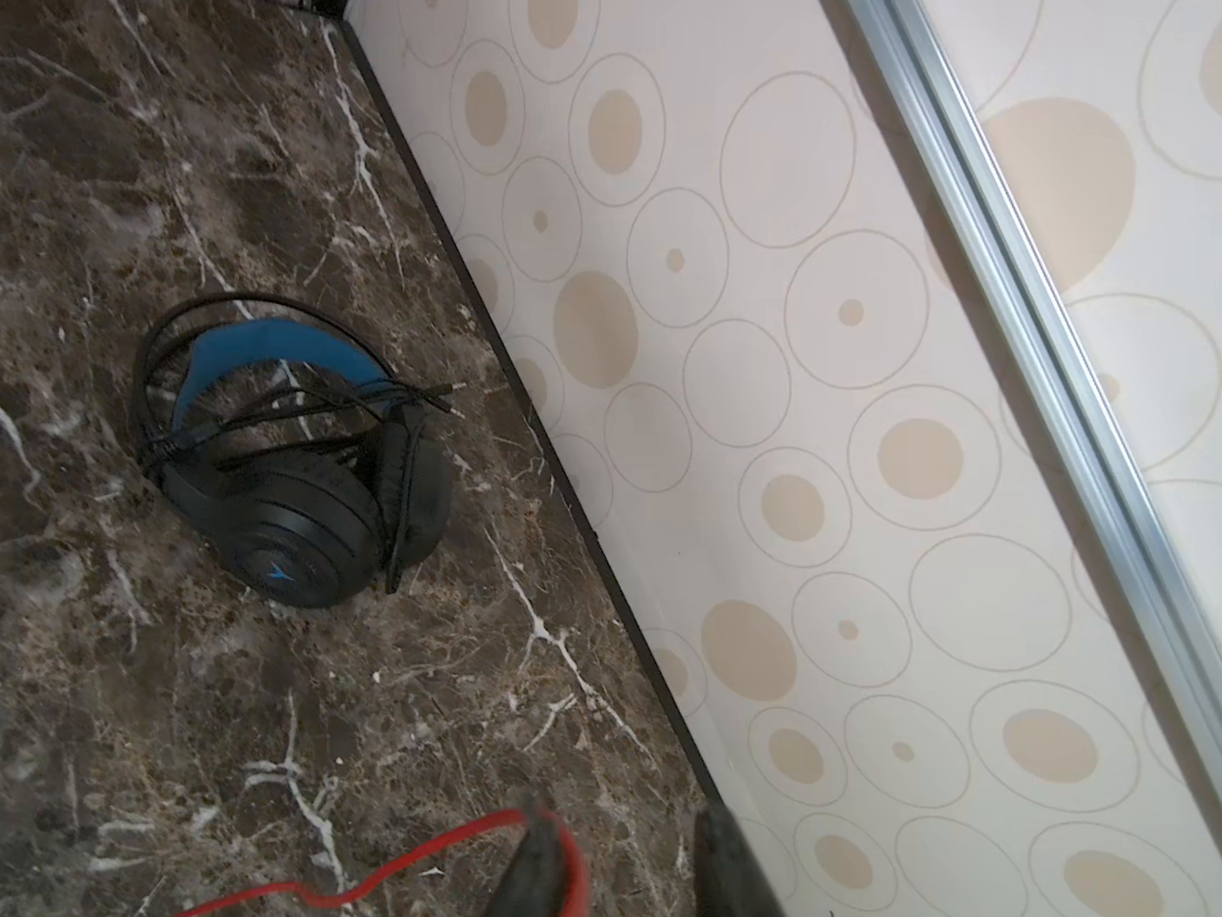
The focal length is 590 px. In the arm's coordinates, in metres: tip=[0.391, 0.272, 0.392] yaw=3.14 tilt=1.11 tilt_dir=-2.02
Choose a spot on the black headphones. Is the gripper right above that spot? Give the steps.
Black headphones: at (317, 515)
Spot straight below the gripper: (207, 835)
Gap right in the picture ≈ -0.004 m
Gap up in the picture ≈ 0.156 m
Picture right, in the arm's axes = (cos(yaw), sin(yaw)) = (cos(3.14), sin(3.14)) = (-1.000, 0.002)
Picture up, in the arm's axes = (-sin(yaw), cos(yaw)) = (-0.002, -1.000)
Move = gap right × picture right + gap up × picture up = -0.004 × (-1.000, 0.002) + 0.156 × (-0.002, -1.000) = (0.004, -0.156) m
New position = tip + move = (0.391, 0.272) + (0.004, -0.156) = (0.395, 0.116) m
Length of the move = √(0.004² + (-0.156)²) = 0.156 m
Lined up (within 0.02 m)? 0.156 ≥ 0.02, so no
